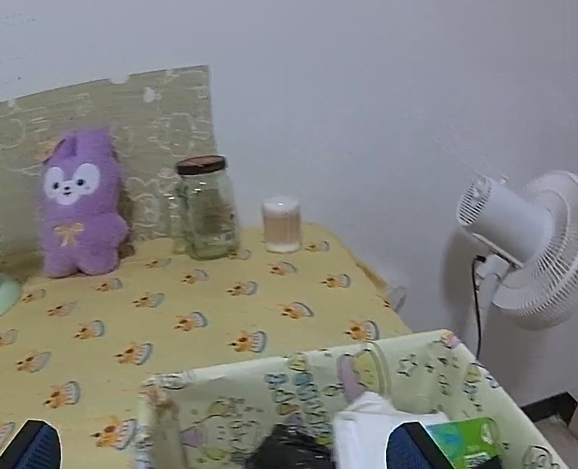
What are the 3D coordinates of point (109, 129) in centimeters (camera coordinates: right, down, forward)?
(-27.7, -17.5, 66.0)

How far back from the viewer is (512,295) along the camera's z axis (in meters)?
0.701

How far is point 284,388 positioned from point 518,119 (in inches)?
31.95

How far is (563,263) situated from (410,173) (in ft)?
1.045

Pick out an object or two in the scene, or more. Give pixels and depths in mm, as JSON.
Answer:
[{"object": "green tissue pack", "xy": [470, 441], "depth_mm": 191}]

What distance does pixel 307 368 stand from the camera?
9.93 inches

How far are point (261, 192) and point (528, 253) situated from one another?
0.466 metres

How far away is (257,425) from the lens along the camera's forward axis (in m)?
0.252

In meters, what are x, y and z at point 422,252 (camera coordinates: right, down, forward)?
(0.266, 0.029, 0.863)

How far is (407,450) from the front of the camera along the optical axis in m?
0.097

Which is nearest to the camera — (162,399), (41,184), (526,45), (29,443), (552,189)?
(29,443)

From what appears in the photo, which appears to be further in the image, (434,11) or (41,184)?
(434,11)

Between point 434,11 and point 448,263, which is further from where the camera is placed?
point 448,263

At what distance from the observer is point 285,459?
8.46 inches

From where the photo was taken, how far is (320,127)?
29.14 inches

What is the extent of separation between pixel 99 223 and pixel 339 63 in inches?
18.10

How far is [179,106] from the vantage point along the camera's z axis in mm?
678

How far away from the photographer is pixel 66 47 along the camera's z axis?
60.1cm
